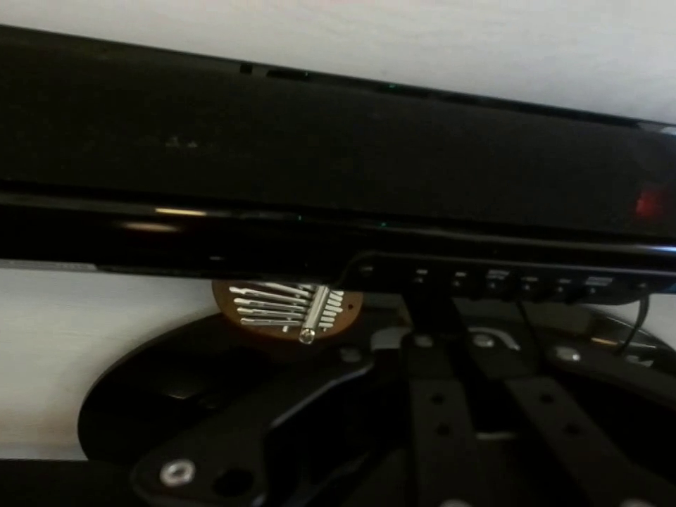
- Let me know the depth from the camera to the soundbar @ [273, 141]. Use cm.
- Around 16 centimeters
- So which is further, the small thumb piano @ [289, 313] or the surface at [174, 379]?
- The surface at [174, 379]
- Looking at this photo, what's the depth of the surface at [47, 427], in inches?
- Around 11 inches
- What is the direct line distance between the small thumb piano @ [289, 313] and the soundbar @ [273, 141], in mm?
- Around 95 millimeters
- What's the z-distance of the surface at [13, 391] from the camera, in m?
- Around 0.27 meters
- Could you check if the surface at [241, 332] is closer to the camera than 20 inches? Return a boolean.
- True
